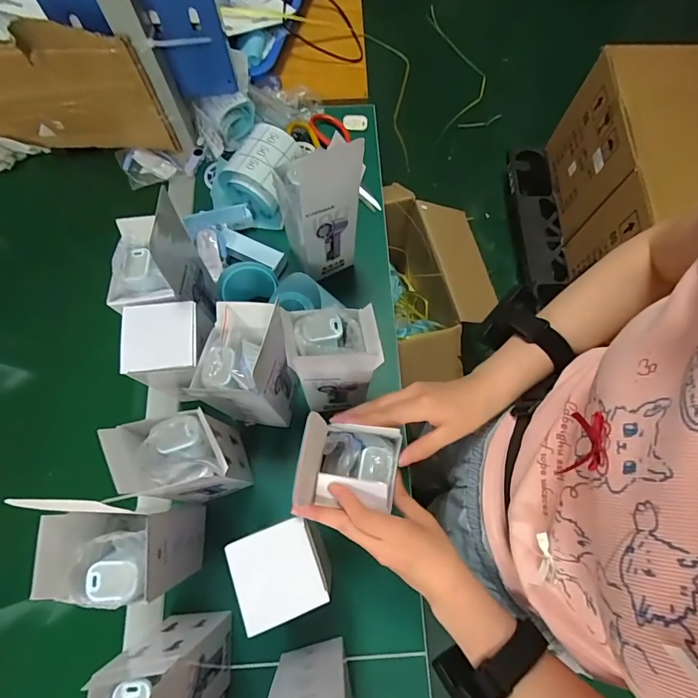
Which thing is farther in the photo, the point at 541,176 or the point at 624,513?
the point at 541,176

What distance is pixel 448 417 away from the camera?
1.227 ft

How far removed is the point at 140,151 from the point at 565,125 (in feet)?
3.991

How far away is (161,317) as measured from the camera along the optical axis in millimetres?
422

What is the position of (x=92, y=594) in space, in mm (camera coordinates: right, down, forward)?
(-208, 200, 342)

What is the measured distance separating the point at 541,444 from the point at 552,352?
0.110m

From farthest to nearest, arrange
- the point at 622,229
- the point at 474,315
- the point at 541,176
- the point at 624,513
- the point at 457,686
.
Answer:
the point at 541,176 > the point at 474,315 > the point at 622,229 > the point at 457,686 > the point at 624,513

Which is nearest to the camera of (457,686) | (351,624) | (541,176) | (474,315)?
(457,686)

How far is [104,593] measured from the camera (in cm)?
34.3

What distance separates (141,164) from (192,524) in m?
0.549

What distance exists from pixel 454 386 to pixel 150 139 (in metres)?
0.615

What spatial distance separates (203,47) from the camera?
56.7 centimetres

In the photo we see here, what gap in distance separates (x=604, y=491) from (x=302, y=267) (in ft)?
1.642

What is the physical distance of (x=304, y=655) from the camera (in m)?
0.441

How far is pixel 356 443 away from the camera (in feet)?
1.331

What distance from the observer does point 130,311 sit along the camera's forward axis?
42.5cm

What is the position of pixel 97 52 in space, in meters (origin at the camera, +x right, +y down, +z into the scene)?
(-0.311, -0.367, 0.520)

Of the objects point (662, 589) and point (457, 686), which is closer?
point (662, 589)

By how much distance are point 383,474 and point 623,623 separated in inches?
7.66

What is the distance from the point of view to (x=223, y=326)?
413 mm

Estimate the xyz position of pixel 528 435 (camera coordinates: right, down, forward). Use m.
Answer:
(0.147, 0.071, 0.344)

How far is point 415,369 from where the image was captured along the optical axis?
95.1 cm
